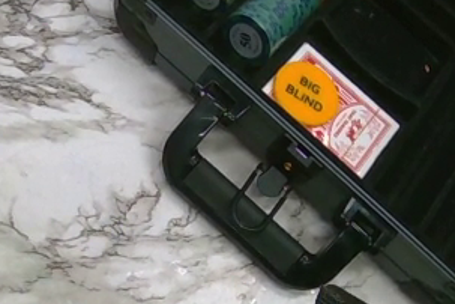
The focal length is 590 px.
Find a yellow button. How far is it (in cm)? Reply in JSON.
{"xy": [304, 88], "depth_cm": 40.1}
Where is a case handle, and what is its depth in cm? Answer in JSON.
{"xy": [194, 176], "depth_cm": 37.0}
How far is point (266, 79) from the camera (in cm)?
40.0
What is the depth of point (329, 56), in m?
0.441
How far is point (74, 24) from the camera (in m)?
0.404
